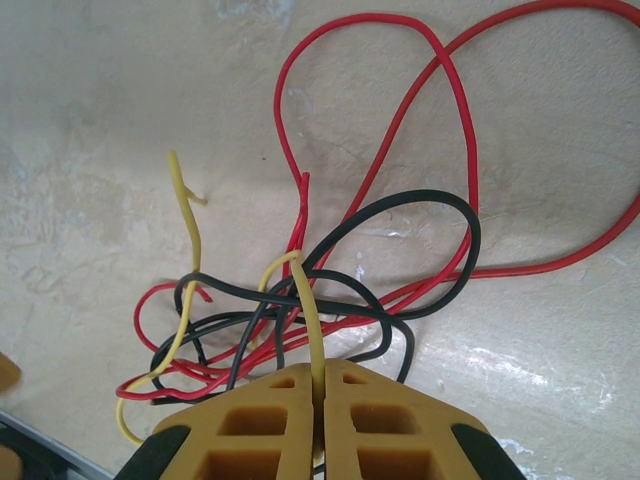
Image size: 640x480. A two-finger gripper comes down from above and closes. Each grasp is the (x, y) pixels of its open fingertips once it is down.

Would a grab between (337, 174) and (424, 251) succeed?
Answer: Yes

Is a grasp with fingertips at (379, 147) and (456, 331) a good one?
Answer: Yes

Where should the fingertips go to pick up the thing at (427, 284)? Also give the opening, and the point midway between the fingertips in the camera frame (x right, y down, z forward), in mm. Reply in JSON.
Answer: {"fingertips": [[371, 175], [422, 346]], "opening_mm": 72, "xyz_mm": [32, 10, 156]}

